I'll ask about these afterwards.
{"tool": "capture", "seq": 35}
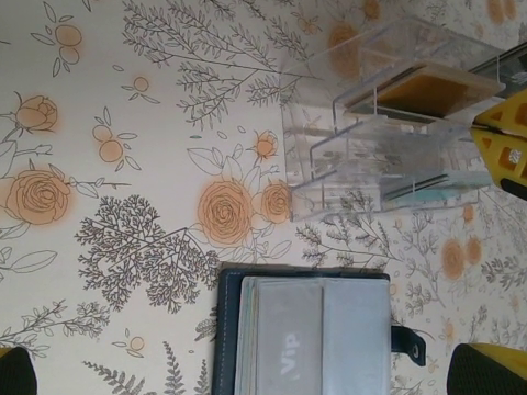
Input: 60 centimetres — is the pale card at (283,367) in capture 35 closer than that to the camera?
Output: Yes
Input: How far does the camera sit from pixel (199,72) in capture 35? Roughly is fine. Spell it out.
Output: Twenty-six centimetres
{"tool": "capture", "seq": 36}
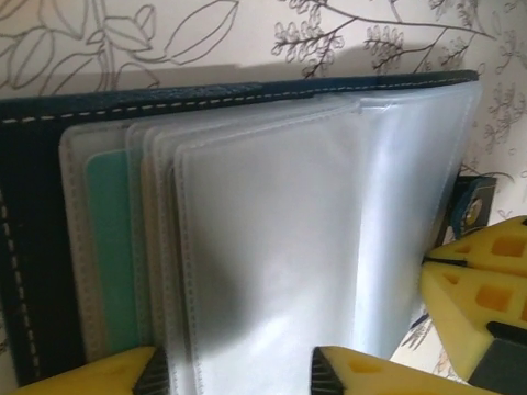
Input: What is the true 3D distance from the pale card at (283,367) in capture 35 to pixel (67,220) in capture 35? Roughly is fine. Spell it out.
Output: Sixteen centimetres
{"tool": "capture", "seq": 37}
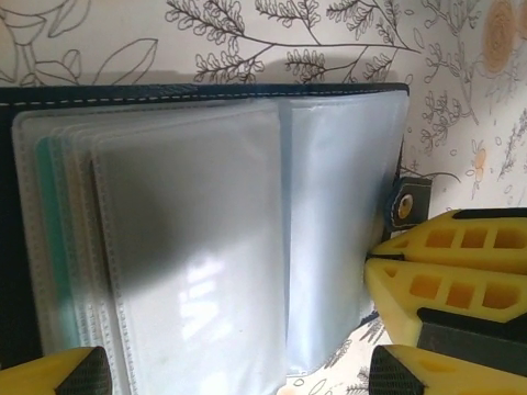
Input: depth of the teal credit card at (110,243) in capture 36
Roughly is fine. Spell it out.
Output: Eight centimetres
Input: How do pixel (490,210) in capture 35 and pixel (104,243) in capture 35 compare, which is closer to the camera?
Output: Pixel (104,243) in capture 35
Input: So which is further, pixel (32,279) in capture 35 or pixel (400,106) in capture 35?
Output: Pixel (400,106) in capture 35
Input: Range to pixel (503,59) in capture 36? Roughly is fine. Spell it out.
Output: Eighteen centimetres
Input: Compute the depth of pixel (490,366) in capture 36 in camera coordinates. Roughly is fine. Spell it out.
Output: Fourteen centimetres
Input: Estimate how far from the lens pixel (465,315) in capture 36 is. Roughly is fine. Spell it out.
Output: Fourteen centimetres
